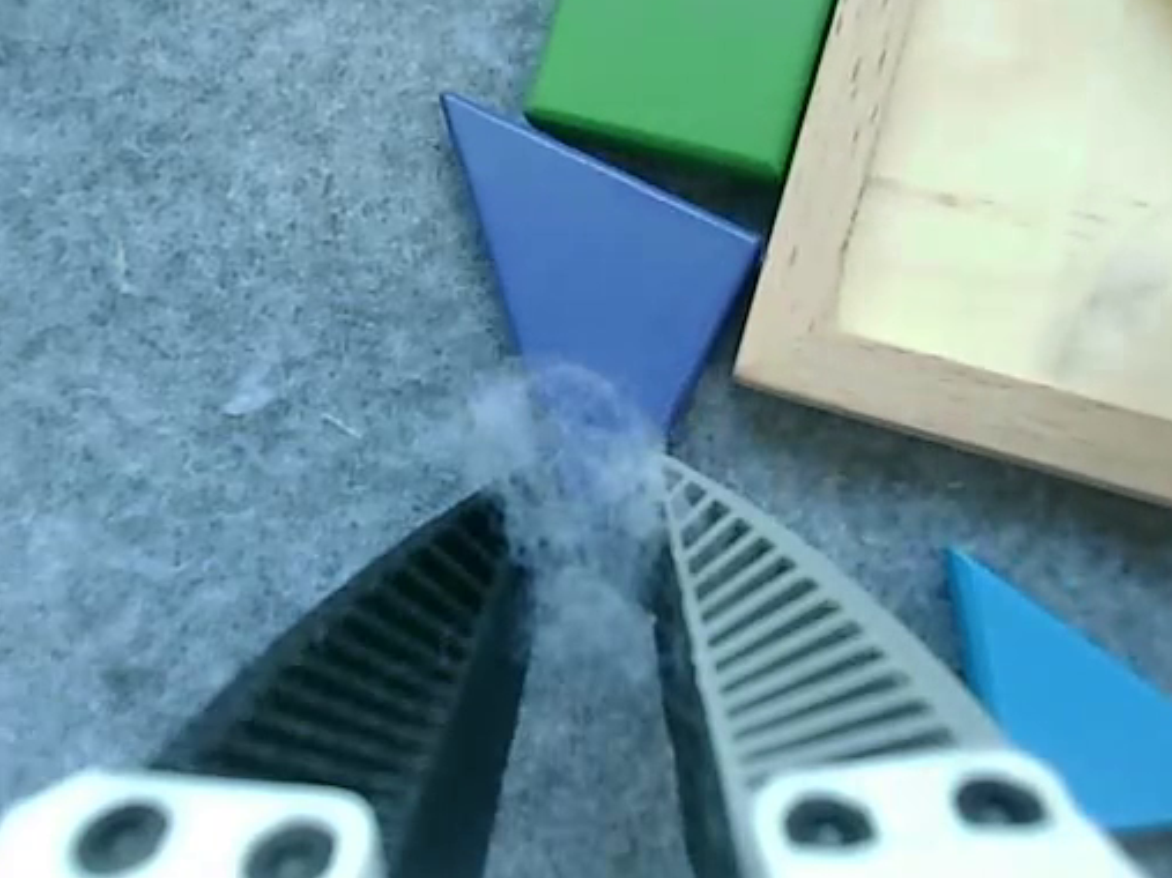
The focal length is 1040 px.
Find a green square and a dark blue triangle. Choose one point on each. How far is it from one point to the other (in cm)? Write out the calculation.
Green square: pixel (692, 17), depth ≈ 13.3 cm
Dark blue triangle: pixel (606, 253), depth ≈ 13.1 cm
Gap in the image plane ≈ 3.2 cm
Depth gap = 13.3 − 13.1 = 0.2 cm
Straight-line distance = √(gap in the image plane² + depth gap²) = √(3.2² + 0.2²) = 3.2 cm
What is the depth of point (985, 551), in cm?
13.0
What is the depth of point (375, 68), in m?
0.146
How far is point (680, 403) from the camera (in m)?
0.129
